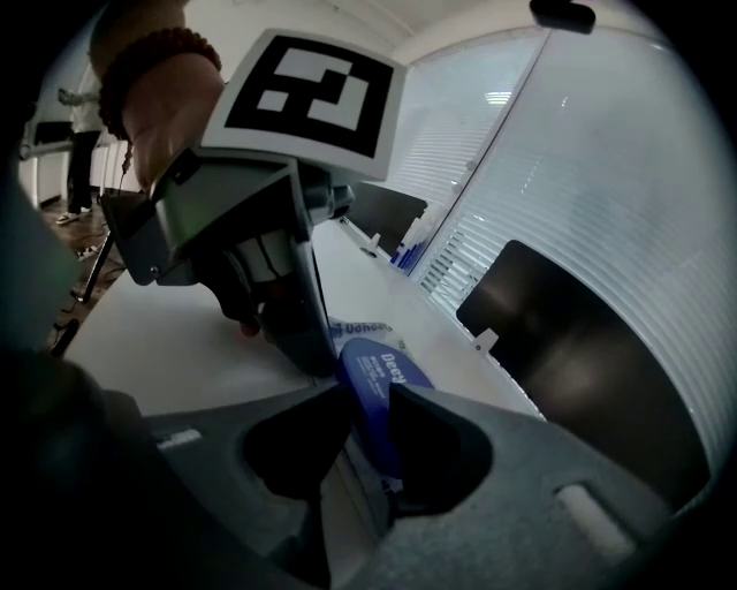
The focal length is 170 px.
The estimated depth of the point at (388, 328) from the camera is 19.7cm.
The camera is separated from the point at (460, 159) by 47.2cm.
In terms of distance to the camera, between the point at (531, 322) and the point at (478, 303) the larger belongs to the point at (478, 303).
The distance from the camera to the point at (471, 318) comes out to 38.0cm.
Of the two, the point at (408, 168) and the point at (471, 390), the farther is the point at (408, 168).
